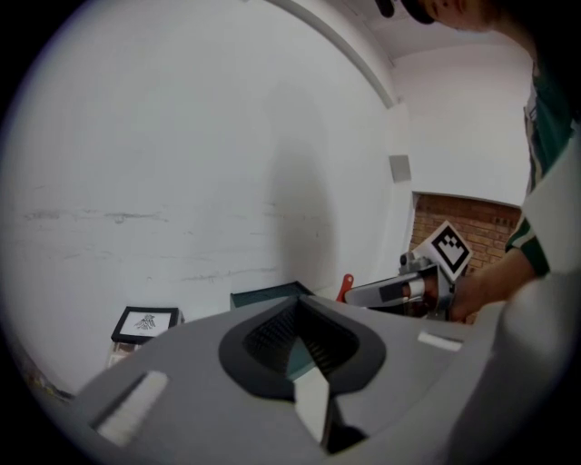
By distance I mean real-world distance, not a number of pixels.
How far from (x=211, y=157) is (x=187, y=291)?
33.8 cm

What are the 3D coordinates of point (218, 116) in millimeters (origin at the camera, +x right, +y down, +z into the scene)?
(-180, -283, 254)

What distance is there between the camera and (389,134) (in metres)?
0.800

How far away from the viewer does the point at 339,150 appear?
51.5cm

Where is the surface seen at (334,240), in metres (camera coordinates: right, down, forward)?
(0.188, 0.037, 0.585)

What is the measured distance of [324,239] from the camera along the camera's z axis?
0.545 metres

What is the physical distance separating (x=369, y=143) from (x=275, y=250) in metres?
0.794

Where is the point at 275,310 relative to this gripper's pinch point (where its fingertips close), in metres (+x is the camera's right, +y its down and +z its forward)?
(-0.018, -0.004, -0.031)

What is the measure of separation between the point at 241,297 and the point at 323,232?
37.4 cm

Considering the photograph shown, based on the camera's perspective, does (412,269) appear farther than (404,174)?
No

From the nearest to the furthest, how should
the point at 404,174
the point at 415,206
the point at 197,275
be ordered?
1. the point at 197,275
2. the point at 404,174
3. the point at 415,206

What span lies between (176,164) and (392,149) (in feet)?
4.118

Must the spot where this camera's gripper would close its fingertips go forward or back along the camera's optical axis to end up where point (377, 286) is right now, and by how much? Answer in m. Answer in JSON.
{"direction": "forward", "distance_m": 0.040}

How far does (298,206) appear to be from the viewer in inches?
17.39

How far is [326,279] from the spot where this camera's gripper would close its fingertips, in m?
0.543

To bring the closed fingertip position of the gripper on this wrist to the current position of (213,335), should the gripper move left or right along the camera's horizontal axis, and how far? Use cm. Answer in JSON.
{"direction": "left", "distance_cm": 4.4}

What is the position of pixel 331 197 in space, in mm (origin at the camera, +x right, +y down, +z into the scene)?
(161, -138, 529)

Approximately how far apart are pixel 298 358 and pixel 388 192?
1.166 meters

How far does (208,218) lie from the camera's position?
295 mm

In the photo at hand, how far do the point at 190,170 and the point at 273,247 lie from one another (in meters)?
0.302

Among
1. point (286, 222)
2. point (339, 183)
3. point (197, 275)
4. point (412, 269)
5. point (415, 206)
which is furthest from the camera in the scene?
point (415, 206)

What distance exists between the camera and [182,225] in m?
0.264

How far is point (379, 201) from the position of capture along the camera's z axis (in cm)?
81.5

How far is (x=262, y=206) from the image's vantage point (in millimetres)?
372

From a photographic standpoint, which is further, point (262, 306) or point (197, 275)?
point (197, 275)

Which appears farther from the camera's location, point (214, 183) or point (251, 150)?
point (251, 150)

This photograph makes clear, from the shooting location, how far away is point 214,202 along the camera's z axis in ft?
0.978
